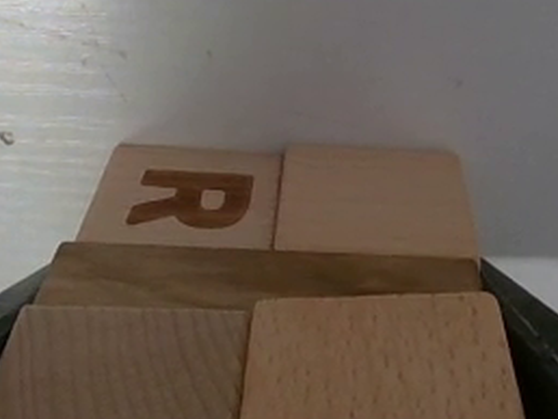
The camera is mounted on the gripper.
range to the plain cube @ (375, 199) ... 5 inches.
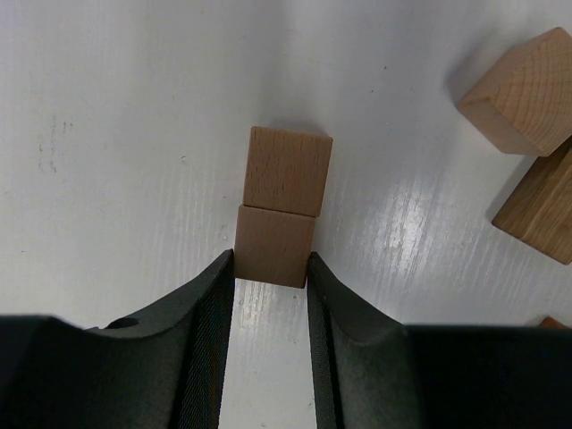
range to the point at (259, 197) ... 5 inches.
